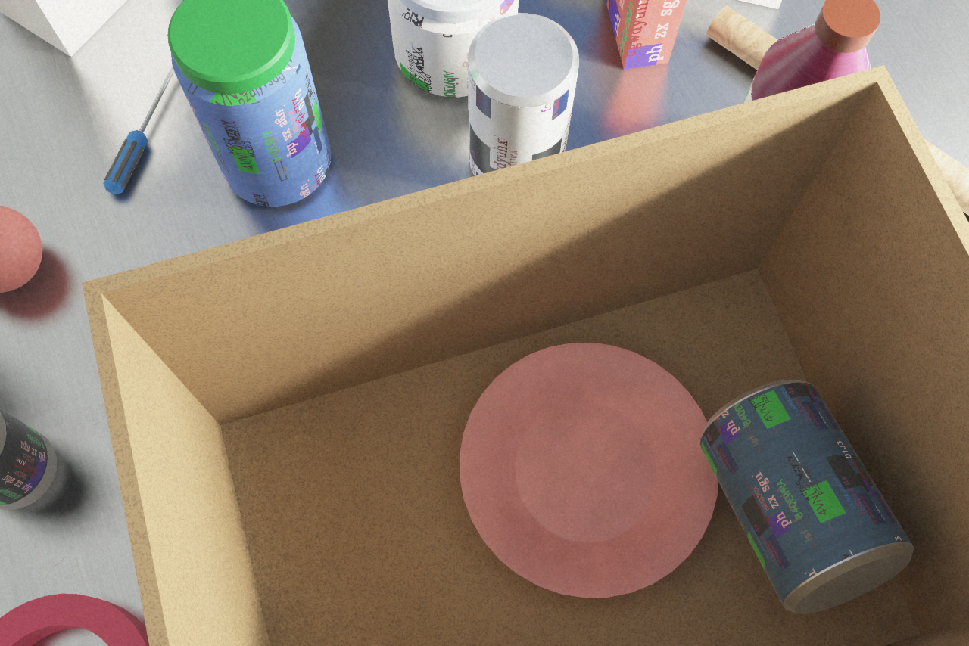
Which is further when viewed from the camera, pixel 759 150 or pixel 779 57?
pixel 779 57

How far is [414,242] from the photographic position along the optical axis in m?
0.484

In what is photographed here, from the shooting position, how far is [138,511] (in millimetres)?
403

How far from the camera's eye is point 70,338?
0.662 m

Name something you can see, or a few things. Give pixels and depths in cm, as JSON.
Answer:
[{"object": "plate", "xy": [587, 470], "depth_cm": 62.7}, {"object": "screwdriver", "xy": [131, 150], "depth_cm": 69.6}]

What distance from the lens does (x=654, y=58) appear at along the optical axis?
0.732 meters

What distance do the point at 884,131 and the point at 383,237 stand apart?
0.243 metres

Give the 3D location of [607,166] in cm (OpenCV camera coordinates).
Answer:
(5.7, -7.3, 47.3)

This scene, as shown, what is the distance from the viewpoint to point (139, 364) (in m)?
0.469

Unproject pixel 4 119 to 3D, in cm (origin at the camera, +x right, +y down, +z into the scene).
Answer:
(-34.0, -14.5, 72.1)

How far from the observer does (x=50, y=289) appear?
0.674 m

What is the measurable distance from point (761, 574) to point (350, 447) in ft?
0.858

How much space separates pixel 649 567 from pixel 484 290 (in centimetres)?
18.9

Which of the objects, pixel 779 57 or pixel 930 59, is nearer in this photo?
pixel 779 57

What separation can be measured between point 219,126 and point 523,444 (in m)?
0.265

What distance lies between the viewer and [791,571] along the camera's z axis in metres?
0.522

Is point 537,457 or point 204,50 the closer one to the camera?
point 204,50

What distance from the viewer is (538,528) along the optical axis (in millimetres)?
612
